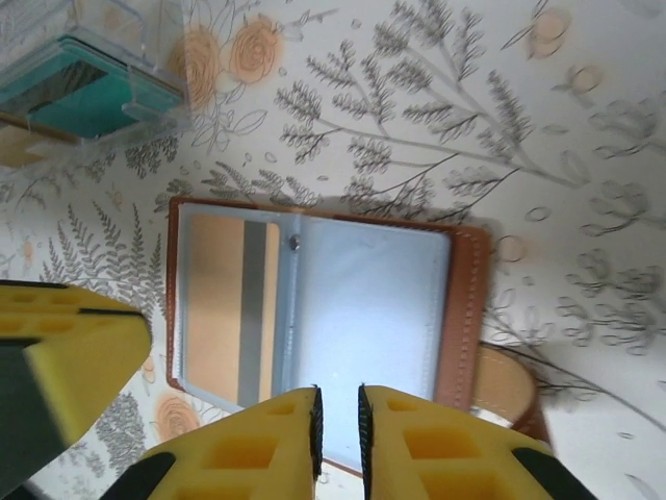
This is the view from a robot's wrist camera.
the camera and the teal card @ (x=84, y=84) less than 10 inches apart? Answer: yes
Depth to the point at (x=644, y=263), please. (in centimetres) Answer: 11.6
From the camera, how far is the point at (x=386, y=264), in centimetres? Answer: 14.5
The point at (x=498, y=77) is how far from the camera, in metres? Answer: 0.132
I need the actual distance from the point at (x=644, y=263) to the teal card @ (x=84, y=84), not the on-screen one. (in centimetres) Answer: 23.0
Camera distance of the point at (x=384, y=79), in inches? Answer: 6.0
